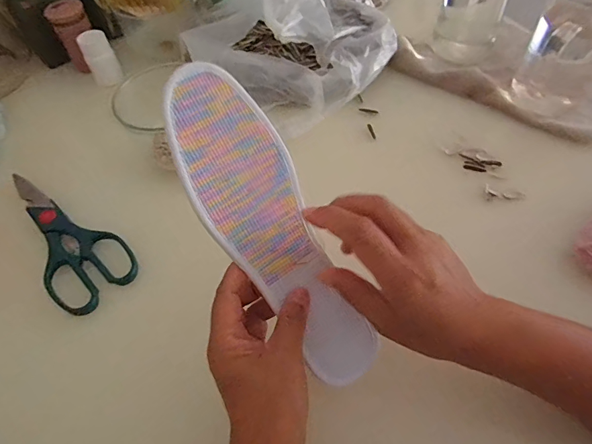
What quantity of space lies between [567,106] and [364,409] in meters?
0.419

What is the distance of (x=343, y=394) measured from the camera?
1.274 ft

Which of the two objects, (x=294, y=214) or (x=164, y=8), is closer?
(x=294, y=214)

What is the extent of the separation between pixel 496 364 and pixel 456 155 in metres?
0.254

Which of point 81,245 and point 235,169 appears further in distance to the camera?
point 81,245

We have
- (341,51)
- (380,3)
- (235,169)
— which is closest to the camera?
(235,169)

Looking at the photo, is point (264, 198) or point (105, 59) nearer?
point (264, 198)

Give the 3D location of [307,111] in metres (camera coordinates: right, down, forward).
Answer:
(0.014, -0.136, 0.490)

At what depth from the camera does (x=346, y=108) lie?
1.625 ft

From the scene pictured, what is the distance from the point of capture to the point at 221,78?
0.903 feet

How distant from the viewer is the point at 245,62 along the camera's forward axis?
1.615 feet

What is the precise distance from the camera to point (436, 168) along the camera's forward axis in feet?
1.447

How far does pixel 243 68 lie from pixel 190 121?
0.839 feet

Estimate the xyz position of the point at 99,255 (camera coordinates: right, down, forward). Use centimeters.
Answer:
(-18.8, 3.3, 38.5)

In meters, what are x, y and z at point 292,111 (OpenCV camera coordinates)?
(-0.004, -0.135, 0.492)

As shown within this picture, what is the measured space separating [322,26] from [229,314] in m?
0.364

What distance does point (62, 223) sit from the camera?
1.353 ft

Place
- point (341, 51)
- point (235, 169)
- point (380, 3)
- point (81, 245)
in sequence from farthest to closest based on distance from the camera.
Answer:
point (380, 3), point (341, 51), point (81, 245), point (235, 169)

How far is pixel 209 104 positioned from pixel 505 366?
26.1 cm

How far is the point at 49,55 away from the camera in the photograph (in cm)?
58.5

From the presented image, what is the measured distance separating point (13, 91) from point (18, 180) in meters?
0.176

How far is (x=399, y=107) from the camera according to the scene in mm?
488

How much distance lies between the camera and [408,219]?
0.837 feet
